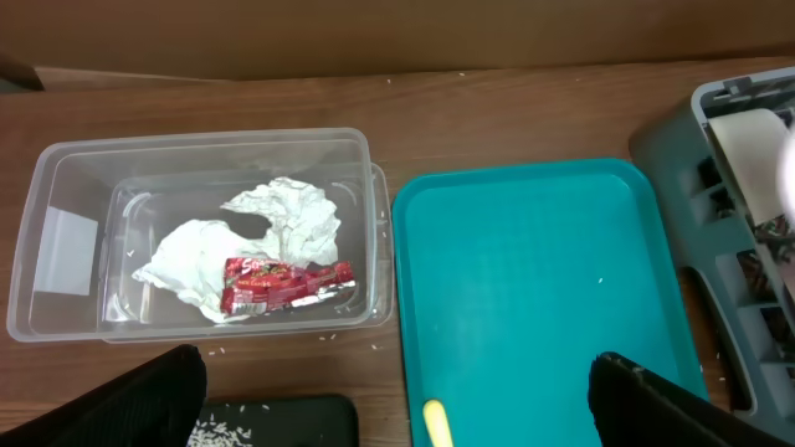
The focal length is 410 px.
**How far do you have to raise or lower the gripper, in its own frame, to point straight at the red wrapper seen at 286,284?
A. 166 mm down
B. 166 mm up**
A

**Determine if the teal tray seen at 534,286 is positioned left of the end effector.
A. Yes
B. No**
B

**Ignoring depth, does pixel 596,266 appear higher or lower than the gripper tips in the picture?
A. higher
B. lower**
A

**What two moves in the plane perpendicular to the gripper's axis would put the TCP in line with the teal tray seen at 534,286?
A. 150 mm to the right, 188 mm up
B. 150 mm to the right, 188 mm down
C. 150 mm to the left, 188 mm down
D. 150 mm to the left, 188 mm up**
B

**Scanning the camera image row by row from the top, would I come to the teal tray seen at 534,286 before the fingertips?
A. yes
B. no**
A

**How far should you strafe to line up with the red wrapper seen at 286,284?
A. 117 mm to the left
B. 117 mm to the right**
A

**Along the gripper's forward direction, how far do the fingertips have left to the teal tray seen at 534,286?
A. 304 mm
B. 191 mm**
A

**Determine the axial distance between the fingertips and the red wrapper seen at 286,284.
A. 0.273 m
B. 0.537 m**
A

